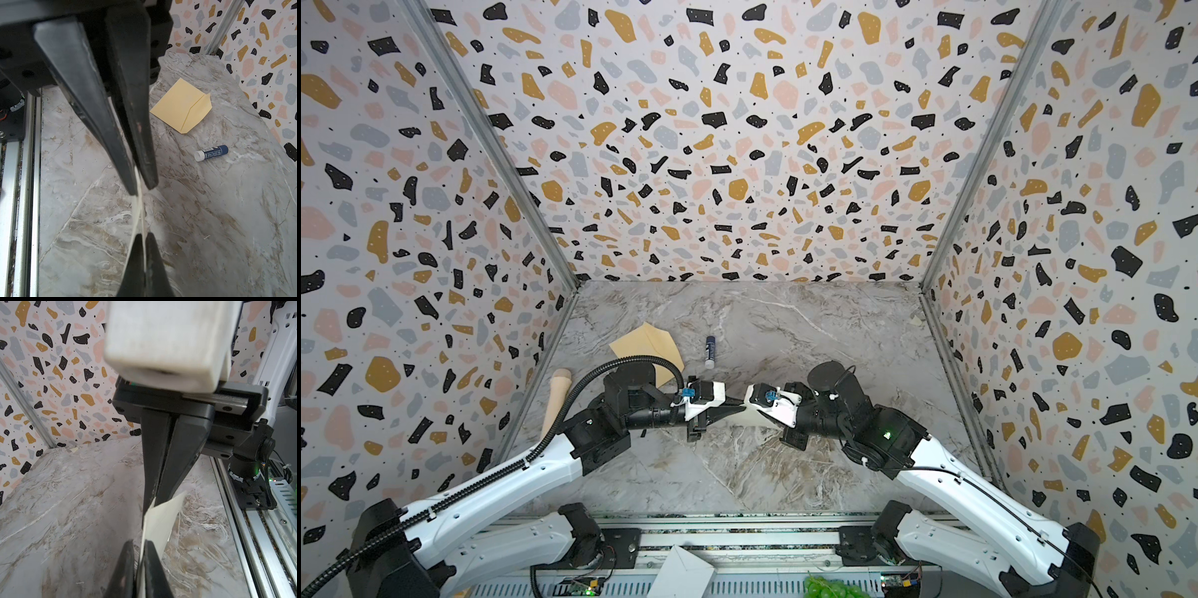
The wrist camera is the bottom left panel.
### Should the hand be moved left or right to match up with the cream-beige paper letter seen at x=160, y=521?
I'd say right.

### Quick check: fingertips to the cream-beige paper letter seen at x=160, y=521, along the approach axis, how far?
Estimated 20 millimeters.

